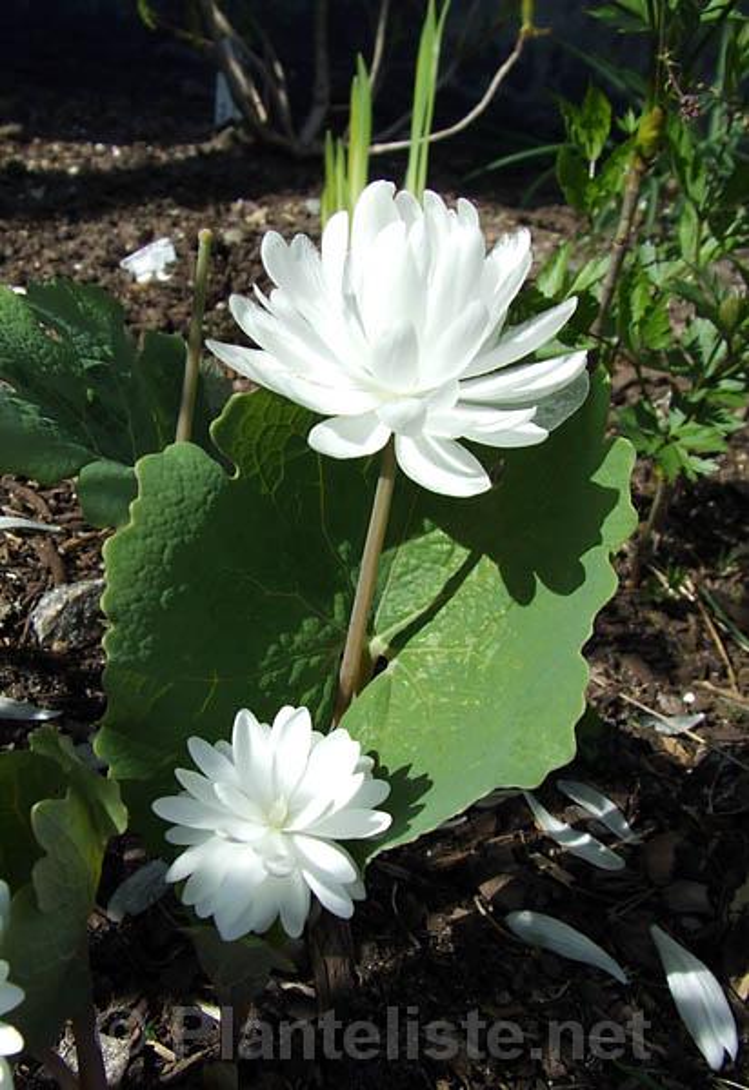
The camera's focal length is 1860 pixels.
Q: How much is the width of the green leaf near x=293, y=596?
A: 8 cm wide.
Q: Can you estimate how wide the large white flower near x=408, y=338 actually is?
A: Around 5 cm across.
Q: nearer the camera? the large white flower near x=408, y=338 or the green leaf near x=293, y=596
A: Going with the large white flower.
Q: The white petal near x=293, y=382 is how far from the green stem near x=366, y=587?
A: It comes to 4 cm.
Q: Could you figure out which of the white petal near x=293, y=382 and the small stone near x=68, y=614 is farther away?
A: The small stone, I'd say.
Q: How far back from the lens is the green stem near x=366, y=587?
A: 31 cm from the camera.
